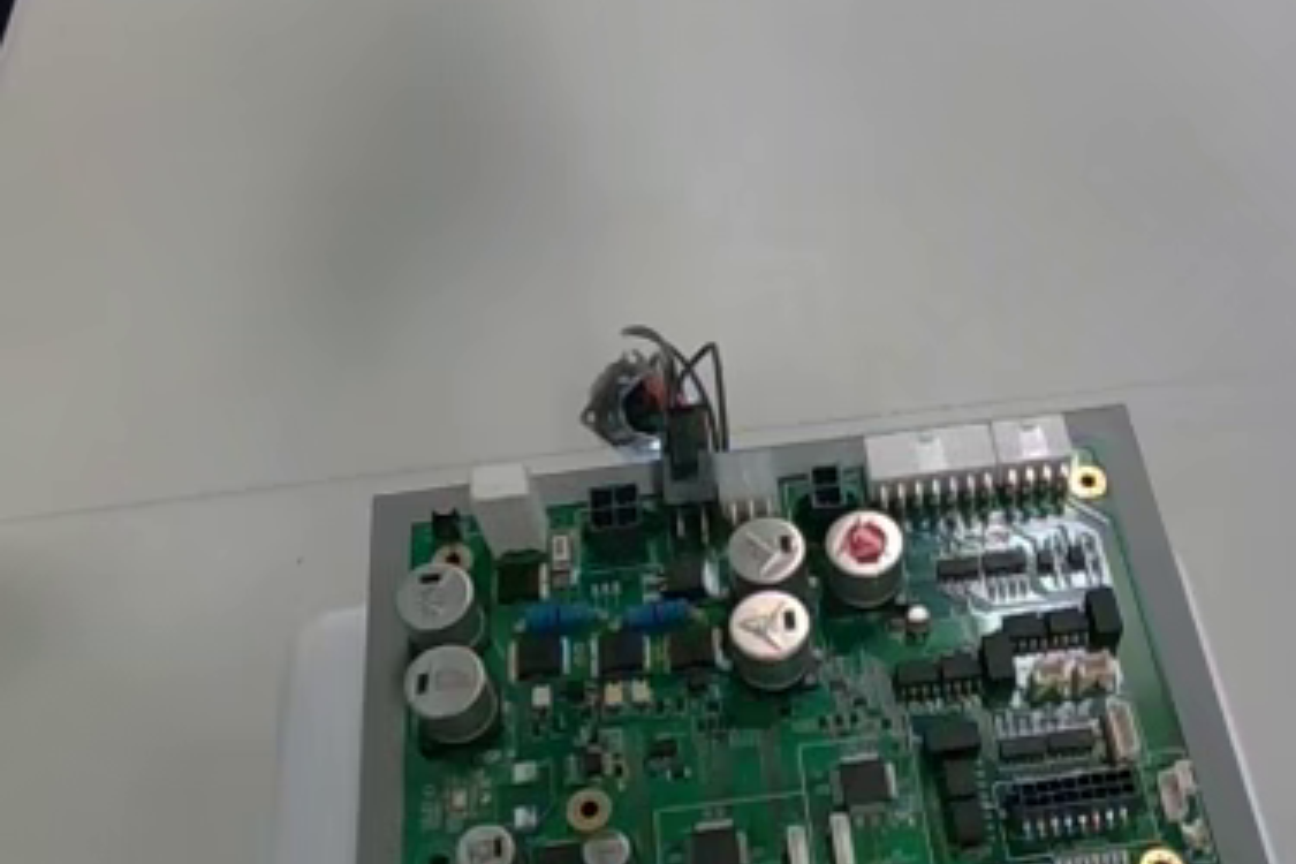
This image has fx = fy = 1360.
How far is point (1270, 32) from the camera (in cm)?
65.2
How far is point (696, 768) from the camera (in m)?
0.297
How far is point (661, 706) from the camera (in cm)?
30.5
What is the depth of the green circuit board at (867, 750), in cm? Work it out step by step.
Real span ≈ 17.0 cm
Edge pixels: (401, 814), (1171, 709)
Span in pixels = √((1171 - 401)² + (814 - 709)²) = 777 px
Depth = focal length × real span / span in pixels = 1360 × 17.0 / 777 = 29.8 cm
